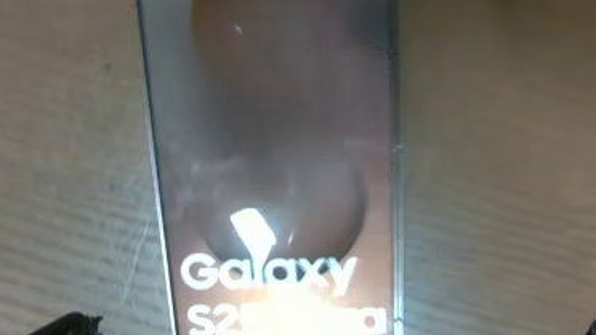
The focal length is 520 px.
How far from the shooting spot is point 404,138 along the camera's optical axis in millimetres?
168

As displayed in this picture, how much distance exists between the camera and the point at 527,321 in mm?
182

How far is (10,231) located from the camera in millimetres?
185

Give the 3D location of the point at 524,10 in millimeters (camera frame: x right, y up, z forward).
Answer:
(71, 49, 156)

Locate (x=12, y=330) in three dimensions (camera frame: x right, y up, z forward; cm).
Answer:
(-10.1, -5.8, 19.4)

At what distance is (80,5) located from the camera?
0.541 feet

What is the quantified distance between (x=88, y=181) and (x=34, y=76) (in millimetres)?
37

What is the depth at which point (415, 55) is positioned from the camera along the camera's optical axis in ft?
0.530

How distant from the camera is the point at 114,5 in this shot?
0.164 meters

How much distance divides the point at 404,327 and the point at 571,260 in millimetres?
64

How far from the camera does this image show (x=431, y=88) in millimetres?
164

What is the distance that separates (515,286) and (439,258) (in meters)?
0.030

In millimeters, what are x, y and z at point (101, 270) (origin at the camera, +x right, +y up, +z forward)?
(-67, -35, 187)

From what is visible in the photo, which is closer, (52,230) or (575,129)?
(575,129)

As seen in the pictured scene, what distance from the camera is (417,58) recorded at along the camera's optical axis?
0.531 feet

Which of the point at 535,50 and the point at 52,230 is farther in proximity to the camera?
the point at 52,230

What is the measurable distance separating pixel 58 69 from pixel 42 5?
0.020m

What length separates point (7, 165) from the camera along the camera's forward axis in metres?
0.179

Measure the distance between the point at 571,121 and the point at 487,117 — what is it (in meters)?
0.028

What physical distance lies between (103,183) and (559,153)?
0.152m
